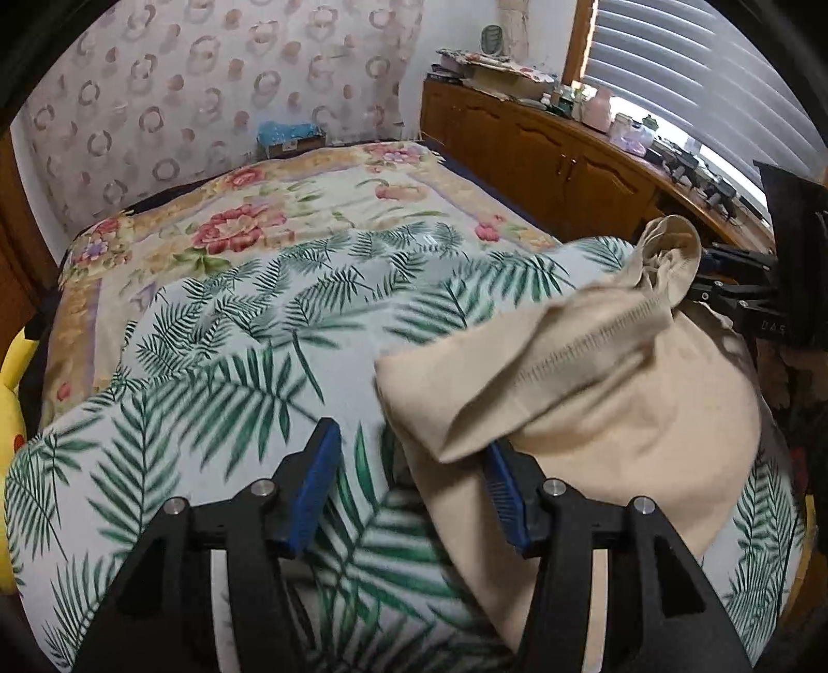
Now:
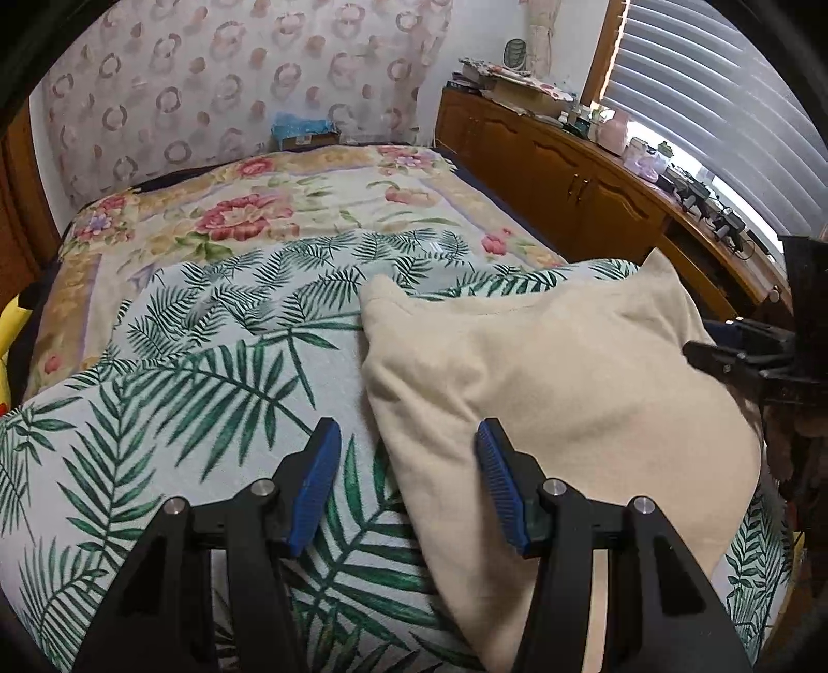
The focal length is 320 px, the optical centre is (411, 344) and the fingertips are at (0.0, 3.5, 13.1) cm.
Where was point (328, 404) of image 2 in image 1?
[337, 399]
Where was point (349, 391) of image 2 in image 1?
[356, 385]
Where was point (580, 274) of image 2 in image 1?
[572, 257]
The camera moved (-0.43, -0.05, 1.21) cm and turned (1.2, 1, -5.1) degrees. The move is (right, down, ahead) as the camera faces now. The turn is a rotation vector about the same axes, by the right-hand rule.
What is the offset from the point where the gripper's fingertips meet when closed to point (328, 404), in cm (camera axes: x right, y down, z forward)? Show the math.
Same point in image 1: (337, 399)
Lens distortion: small
Without the rotation = (337, 399) rotated by (-1.2, -1, 5.1) degrees = (326, 399)
Disparity in y = 399 - 404 = -5 px, too small to triangulate
Estimated depth ≈ 13.8 cm
Right of the camera ≈ -3.7 cm
Down from the camera ≈ 2.7 cm
Offset = (right, down, depth) - fingertips = (-3.7, 2.7, 13.8) - (0.0, 3.5, 13.1) = (-3.7, -0.8, 0.7) cm
If I closed now, would that point be between the fingertips? maybe
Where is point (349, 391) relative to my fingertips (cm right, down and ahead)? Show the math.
Same point in image 1: (356, 385)
Lens distortion: small
Without the rotation = (356, 385) rotated by (-1.2, -1, 5.1) degrees = (346, 387)
Disparity in y = 387 - 391 = -4 px, too small to triangulate
Estimated depth ≈ 14.4 cm
Right of the camera = (x - centre x) · depth / focal length = (349 - 411) · 14.4 / 320 = -2.8 cm
Down from the camera = (y - centre y) · depth / focal length = (391 - 344) · 14.4 / 320 = 2.1 cm
Offset = (right, down, depth) - fingertips = (-2.8, 2.1, 14.4) - (0.0, 3.5, 13.1) = (-2.8, -1.4, 1.3) cm
If I closed now, would that point be between the fingertips? no
